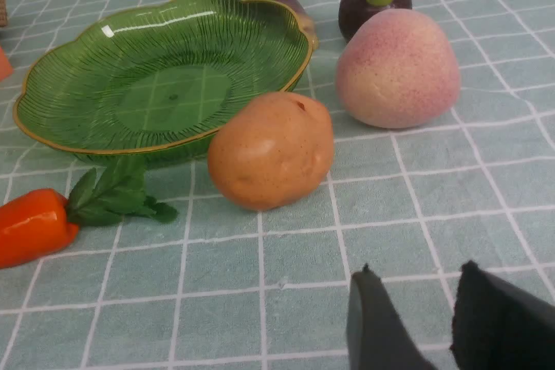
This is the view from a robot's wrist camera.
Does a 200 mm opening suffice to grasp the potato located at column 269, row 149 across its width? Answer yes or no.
yes
